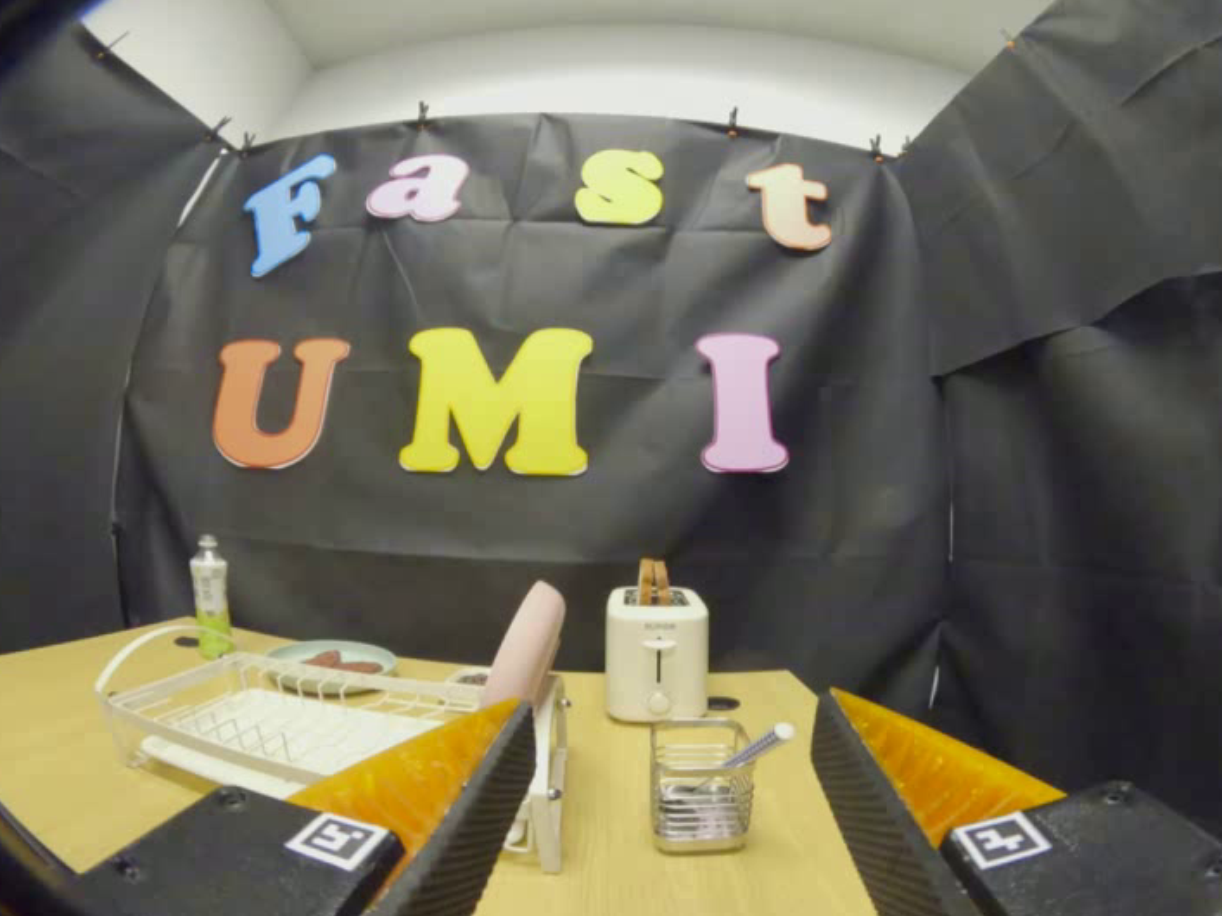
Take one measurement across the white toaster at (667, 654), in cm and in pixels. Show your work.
Actual size: about 12.0 cm
Edge pixels: (605, 654), (707, 654)
Size in pixels = 707 - 605 = 102 px
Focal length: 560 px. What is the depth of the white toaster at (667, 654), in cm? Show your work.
Distance from the camera = focal length * actual size / size in pixels = 560 * 12.0 / 102 = 65.9 cm
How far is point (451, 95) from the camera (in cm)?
102.4
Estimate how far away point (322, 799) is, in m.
0.072
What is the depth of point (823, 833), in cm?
33.8
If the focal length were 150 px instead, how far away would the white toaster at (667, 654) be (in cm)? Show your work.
Distance from the camera = focal length * actual size / size in pixels = 150 * 12.0 / 102 = 17.6 cm
